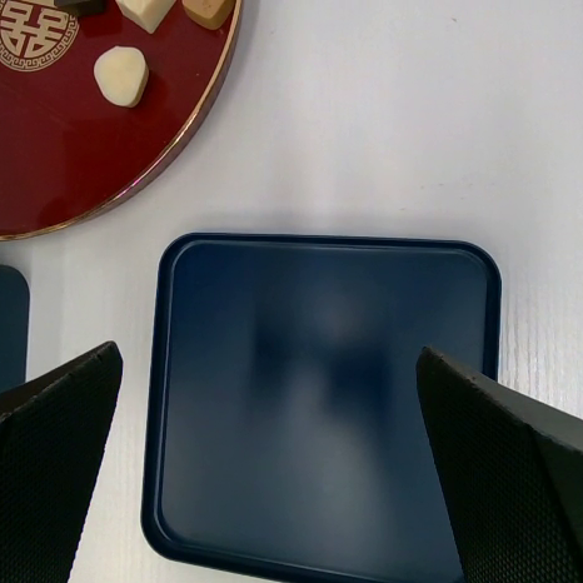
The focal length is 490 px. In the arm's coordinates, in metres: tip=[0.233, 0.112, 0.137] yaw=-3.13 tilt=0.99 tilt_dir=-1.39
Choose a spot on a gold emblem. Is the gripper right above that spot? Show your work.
Gold emblem: pixel (30, 34)
Going straight down, the gripper lands at: (325, 352)
Gap right in the image ≈ -0.191 m
Gap up in the image ≈ 0.205 m
Image right, in the arm's axes = (cos(yaw), sin(yaw)) = (cos(-3.13), sin(-3.13)) = (-1.000, -0.012)
Image up, in the arm's axes = (-sin(yaw), cos(yaw)) = (0.012, -1.000)
Move = gap right * image right + gap up * image up = -0.191 * (-1.000, -0.012) + 0.205 * (0.012, -1.000) = (0.193, -0.203) m
Target = tip + move = (0.233, 0.112) + (0.193, -0.203) = (0.426, -0.091) m
Length of the move = sqrt(0.193^2 + (-0.203)^2) = 0.280 m
Lined up (within 0.02 m)? 0.280 >= 0.02, so no
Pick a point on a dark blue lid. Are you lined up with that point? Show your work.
Dark blue lid: pixel (292, 469)
Going straight down, the gripper lands at: (325, 352)
Gap right in the image ≈ -0.019 m
Gap up in the image ≈ -0.065 m
Image right, in the arm's axes = (cos(yaw), sin(yaw)) = (cos(-3.13), sin(-3.13)) = (-1.000, -0.012)
Image up, in the arm's axes = (-sin(yaw), cos(yaw)) = (0.012, -1.000)
Move = gap right * image right + gap up * image up = -0.019 * (-1.000, -0.012) + (-0.065) * (0.012, -1.000) = (0.018, 0.065) m
Target = tip + move = (0.233, 0.112) + (0.018, 0.065) = (0.251, 0.177) m
Length of the move = sqrt(0.018^2 + 0.065^2) = 0.067 m
Lined up (within 0.02 m)? 0.067 >= 0.02, so no
